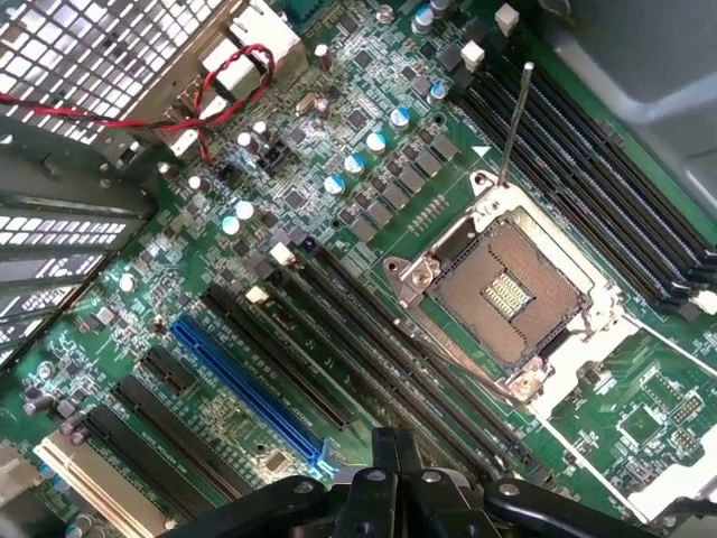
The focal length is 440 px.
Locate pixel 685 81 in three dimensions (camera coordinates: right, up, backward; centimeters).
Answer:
(12.1, 7.1, -16.1)

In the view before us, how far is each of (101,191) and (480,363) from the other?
7.10 inches

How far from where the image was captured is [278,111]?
201 millimetres

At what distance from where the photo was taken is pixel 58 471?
0.20m

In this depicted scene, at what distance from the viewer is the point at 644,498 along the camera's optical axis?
6.43 inches

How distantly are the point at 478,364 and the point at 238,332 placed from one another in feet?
0.37

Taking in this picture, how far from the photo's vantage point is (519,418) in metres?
0.21

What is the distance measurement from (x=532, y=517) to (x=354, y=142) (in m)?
0.16

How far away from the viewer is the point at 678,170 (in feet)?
0.64

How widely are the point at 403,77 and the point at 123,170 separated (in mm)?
130

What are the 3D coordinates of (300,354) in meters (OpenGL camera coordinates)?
(-0.027, -0.038, -0.209)

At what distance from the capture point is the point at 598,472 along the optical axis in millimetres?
212

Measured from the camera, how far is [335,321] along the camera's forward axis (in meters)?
0.21

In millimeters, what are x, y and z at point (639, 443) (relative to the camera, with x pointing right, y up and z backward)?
(137, -82, -212)

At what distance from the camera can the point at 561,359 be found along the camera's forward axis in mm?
202

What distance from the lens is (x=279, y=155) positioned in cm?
19.5

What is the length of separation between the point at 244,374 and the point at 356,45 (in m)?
0.16

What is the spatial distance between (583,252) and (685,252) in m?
0.05
